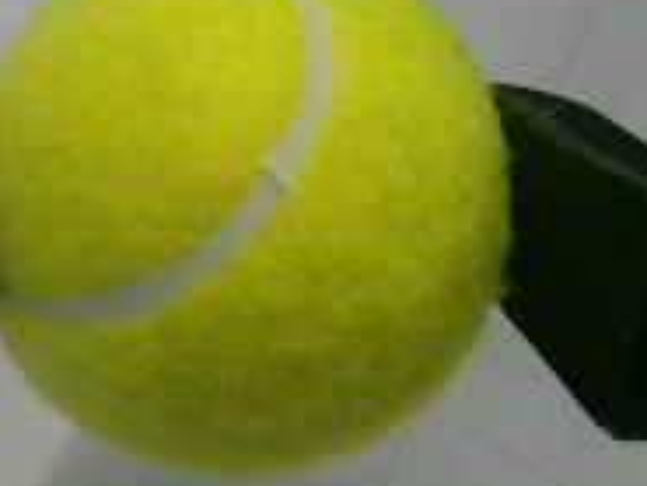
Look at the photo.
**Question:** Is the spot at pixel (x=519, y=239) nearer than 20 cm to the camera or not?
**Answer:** Yes

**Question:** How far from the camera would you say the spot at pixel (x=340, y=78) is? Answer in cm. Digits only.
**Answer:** 8.2

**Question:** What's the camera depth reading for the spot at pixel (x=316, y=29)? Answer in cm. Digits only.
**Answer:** 8.4

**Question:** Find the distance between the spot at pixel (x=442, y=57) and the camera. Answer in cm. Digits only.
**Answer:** 9.3

